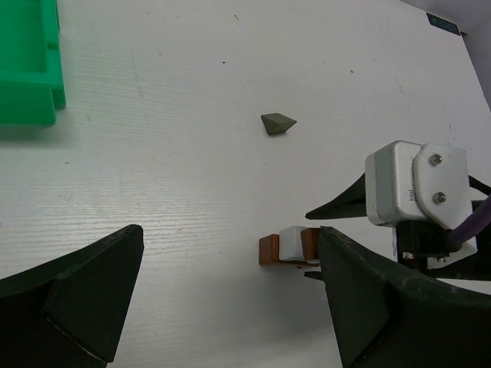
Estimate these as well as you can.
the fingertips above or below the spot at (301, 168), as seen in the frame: below
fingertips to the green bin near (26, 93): 216 millimeters
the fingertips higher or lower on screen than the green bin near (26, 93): lower
